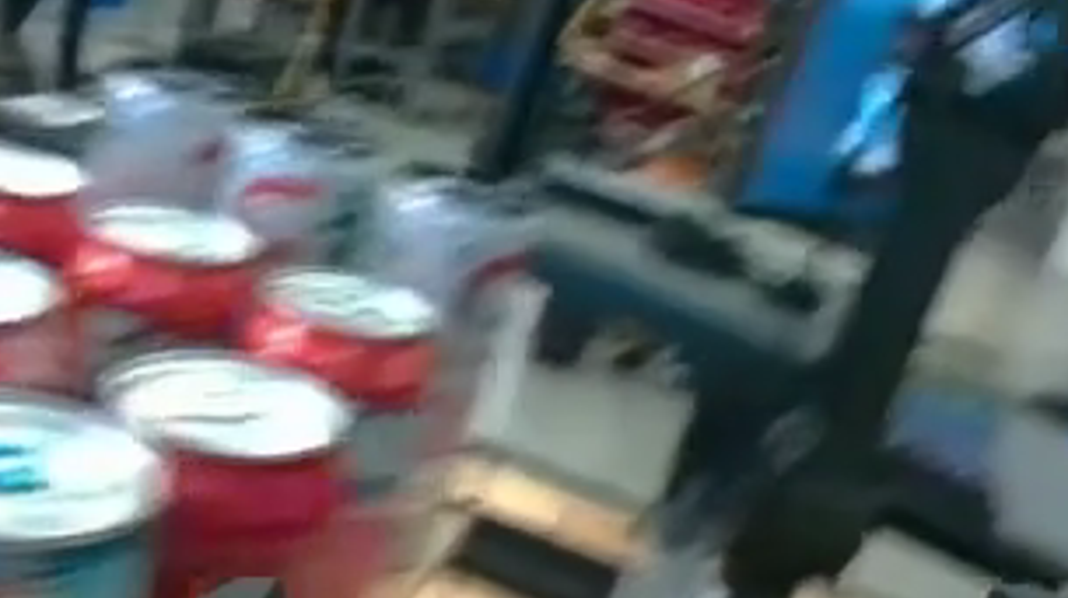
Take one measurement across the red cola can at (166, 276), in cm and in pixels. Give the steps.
Actual size ≈ 5.9 cm
Opposite edges: (68, 276), (257, 276)
Size in the image = 257 − 68 = 189 px
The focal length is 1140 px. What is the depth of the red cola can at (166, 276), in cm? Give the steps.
Depth = focal length × actual size ÷ size in the image = 1140 × 5.9 ÷ 189 = 35.6 cm
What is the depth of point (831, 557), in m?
0.709
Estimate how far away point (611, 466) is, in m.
3.124
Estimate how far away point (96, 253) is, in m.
0.357
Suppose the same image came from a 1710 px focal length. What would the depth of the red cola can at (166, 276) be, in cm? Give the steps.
Depth = focal length × actual size ÷ size in the image = 1710 × 5.9 ÷ 189 = 53.4 cm
